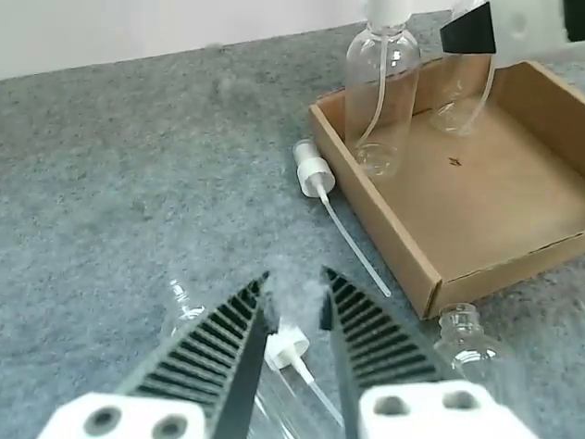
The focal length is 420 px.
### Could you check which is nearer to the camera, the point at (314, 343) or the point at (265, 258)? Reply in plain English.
When the point at (314, 343) and the point at (265, 258) are compared by distance to the camera, the closer is the point at (314, 343).

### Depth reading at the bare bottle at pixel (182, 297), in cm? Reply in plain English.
The bare bottle at pixel (182, 297) appears at a camera distance of 25 cm.

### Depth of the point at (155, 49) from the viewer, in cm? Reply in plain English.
The distance between the lens and the point at (155, 49) is 41 cm.

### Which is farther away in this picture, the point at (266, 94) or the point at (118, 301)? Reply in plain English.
Between the point at (266, 94) and the point at (118, 301), the more distant from the lens is the point at (266, 94).

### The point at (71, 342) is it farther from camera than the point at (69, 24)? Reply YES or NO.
NO

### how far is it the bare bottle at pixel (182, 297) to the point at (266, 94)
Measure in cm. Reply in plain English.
In the real scene, the bare bottle at pixel (182, 297) and the point at (266, 94) are separated by 19 cm, point to point.

